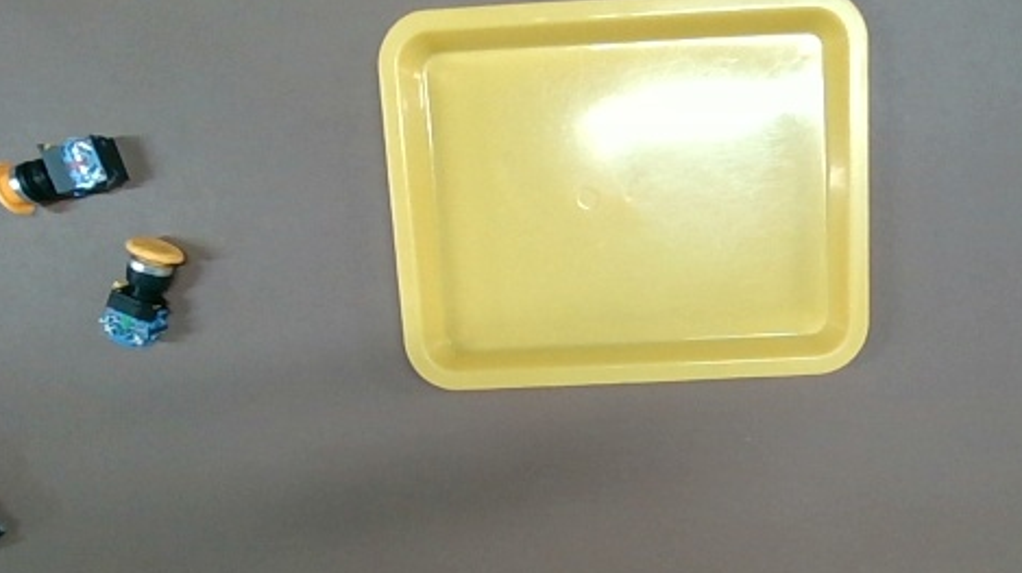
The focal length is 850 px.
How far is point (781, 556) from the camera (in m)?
0.656
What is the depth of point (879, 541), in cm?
65.1
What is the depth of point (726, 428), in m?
0.640
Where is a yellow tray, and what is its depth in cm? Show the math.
Location: (630, 173)
Edges: (393, 201), (865, 178)
Size in the image = √((865 - 393)² + (201 - 178)²) = 473 px
Real size ≈ 33.0 cm
Distance = focal length · real size / size in the image = 850 · 33.0 / 473 = 59.3 cm
